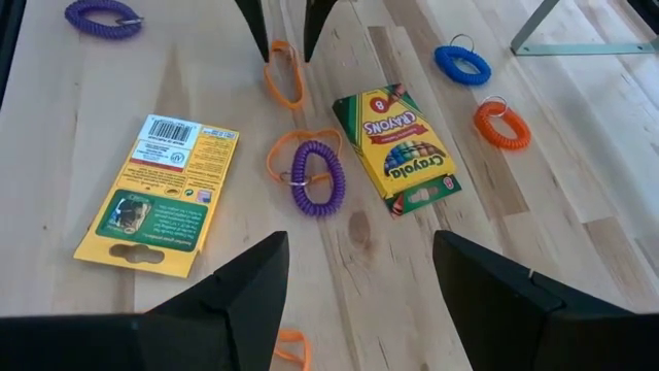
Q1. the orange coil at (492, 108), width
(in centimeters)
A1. Roughly 5.8 centimeters.

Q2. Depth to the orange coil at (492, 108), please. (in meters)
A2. Somewhere near 0.323 meters.

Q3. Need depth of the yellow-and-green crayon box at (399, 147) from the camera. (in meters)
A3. 0.279 meters or so.

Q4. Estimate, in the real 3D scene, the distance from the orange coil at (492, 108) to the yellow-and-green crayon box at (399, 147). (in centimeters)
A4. Straight line: 11.7 centimeters.

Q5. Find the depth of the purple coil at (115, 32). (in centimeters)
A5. 28.9 centimeters from the camera.

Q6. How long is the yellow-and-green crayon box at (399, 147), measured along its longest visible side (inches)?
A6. Best guess, 4.4 inches.

